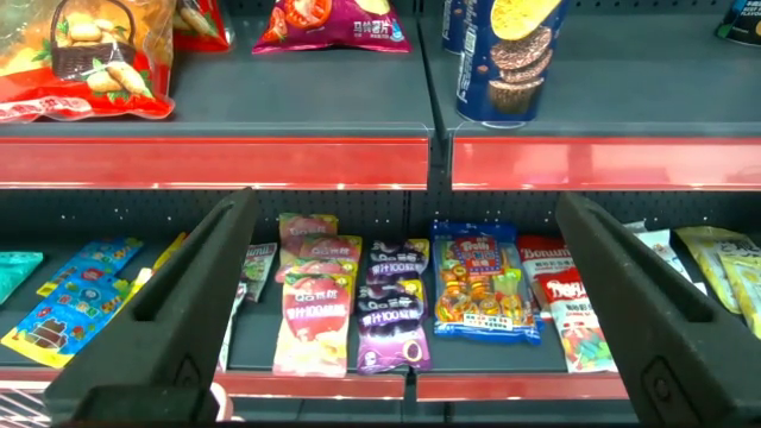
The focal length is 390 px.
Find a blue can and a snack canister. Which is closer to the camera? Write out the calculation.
Blue can: pixel (453, 29), depth: about 40.3 cm
Snack canister: pixel (514, 25), depth: about 25.4 cm
Compare the depths: 25.4 < 40.3
Closer: snack canister
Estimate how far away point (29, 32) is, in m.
0.320
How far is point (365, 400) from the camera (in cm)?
61.6
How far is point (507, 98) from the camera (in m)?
0.285
